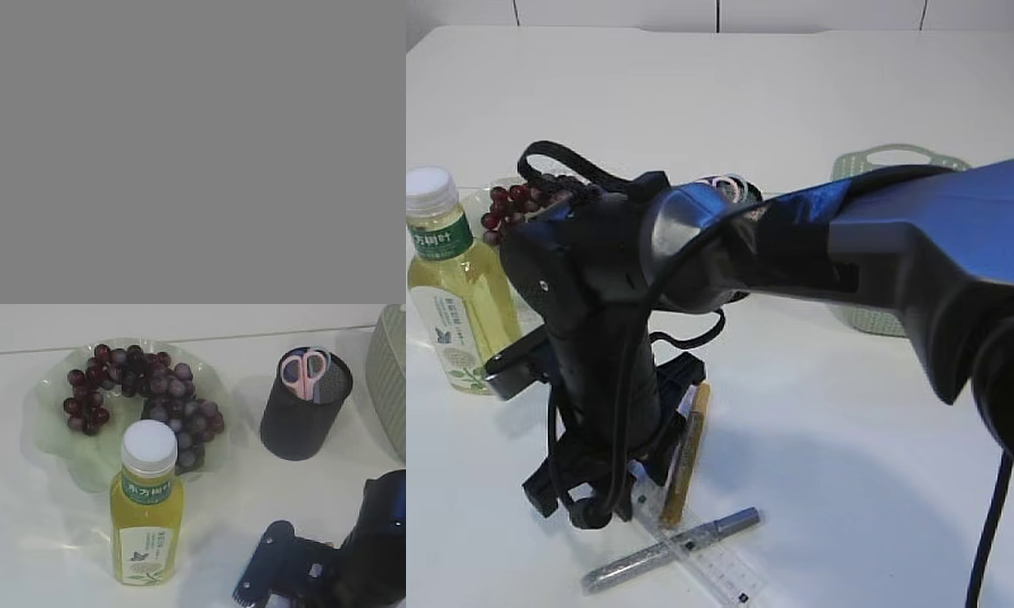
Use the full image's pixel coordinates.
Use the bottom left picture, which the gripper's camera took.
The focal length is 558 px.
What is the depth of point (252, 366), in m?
0.730
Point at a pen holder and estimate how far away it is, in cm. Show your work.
Location: (300, 424)
Opposite edges: (269, 395), (336, 414)
Apparent size = √((336 − 269)² + (414 − 395)²) = 70 px
Actual size ≈ 7.5 cm
Distance from the camera = focal length × actual size ÷ apparent size = 558 × 7.5 ÷ 70 = 59.8 cm
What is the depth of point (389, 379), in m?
0.660
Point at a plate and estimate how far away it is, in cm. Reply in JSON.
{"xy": [50, 441], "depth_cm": 58.3}
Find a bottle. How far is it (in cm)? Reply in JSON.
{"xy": [148, 509], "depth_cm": 43.8}
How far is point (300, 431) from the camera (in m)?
0.615
